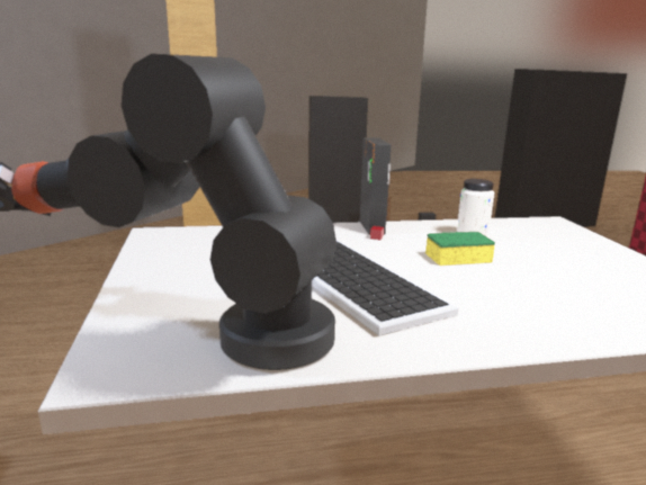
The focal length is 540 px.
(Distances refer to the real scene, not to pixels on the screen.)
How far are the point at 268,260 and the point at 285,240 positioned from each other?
0.030 m

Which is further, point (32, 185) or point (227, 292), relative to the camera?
point (32, 185)

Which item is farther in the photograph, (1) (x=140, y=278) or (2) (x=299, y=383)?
(1) (x=140, y=278)

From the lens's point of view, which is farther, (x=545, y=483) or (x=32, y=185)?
(x=545, y=483)

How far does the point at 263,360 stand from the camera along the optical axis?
1.879 ft

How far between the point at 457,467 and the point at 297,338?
107.4 cm

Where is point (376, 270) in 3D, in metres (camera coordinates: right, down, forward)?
(0.083, 0.044, 0.826)

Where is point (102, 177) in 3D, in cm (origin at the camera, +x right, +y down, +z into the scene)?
(-24.3, -7.1, 61.7)

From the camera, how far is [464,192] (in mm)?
1013

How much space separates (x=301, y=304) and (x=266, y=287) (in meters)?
0.055

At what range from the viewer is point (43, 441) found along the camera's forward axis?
5.047 feet

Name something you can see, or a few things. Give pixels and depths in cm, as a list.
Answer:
- jar (475, 206): 100.1 cm
- keyboard (378, 294): 73.9 cm
- sponge (459, 248): 89.4 cm

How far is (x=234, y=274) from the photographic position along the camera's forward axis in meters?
0.566

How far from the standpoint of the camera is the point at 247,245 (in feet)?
1.808

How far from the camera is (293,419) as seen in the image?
1637mm

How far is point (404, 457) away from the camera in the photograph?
147.0 cm

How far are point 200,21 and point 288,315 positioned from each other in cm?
169.5

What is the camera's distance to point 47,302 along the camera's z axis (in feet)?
7.983
